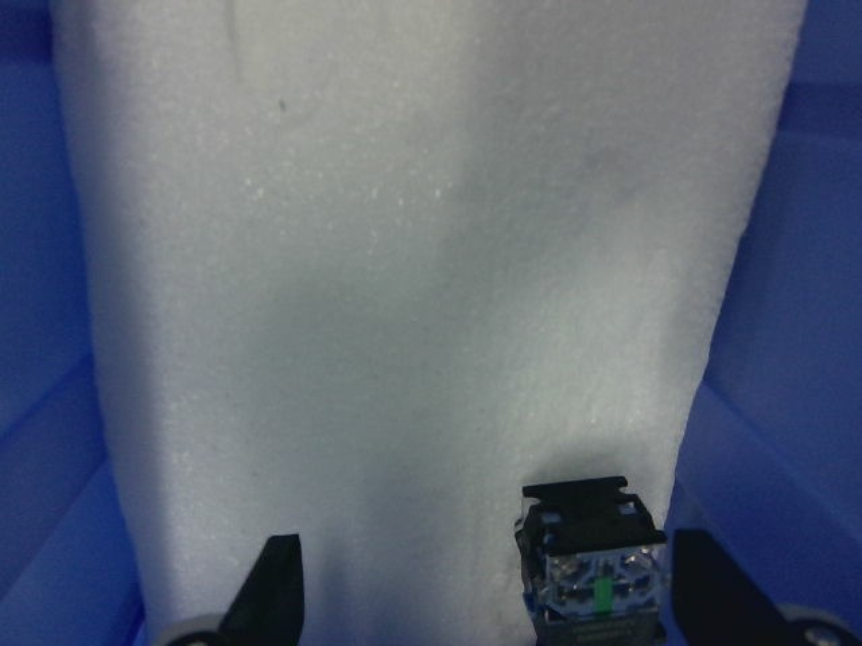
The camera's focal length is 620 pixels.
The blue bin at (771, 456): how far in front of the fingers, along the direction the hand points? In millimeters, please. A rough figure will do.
26
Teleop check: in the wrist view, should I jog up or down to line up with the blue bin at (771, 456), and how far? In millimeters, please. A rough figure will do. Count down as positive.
-16
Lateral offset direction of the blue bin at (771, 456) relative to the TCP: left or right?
right
